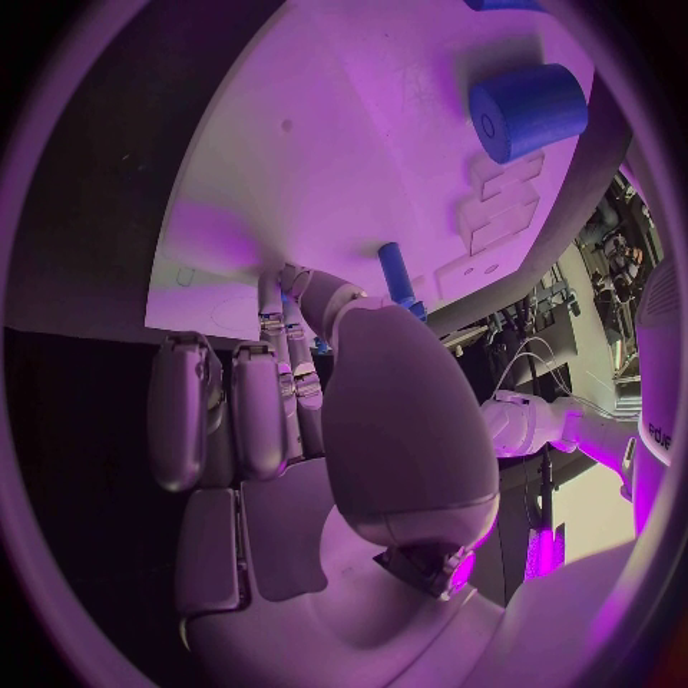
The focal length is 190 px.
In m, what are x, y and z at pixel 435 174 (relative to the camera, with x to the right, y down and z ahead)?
(0.061, -0.087, 0.096)

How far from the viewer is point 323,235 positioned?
12.6 cm

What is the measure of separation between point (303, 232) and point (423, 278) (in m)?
0.16

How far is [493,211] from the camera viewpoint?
0.11 meters

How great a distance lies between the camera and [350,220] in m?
0.12

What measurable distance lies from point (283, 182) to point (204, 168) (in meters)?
0.04

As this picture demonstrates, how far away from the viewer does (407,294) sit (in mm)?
120

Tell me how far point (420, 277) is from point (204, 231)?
0.707 ft

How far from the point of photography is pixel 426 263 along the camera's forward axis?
0.19 metres

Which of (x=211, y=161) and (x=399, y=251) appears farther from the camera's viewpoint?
(x=399, y=251)

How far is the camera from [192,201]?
73mm

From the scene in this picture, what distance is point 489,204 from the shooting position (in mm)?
103

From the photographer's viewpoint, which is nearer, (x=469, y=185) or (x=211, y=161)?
(x=211, y=161)

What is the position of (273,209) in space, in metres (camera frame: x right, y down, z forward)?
(-0.038, -0.062, 0.098)

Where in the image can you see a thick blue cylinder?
(529,109)

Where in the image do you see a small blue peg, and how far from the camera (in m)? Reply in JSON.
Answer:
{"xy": [397, 277], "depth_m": 0.123}

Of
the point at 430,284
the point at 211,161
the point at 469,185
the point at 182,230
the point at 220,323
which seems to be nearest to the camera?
the point at 211,161

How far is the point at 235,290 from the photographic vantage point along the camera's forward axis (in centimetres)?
14.9
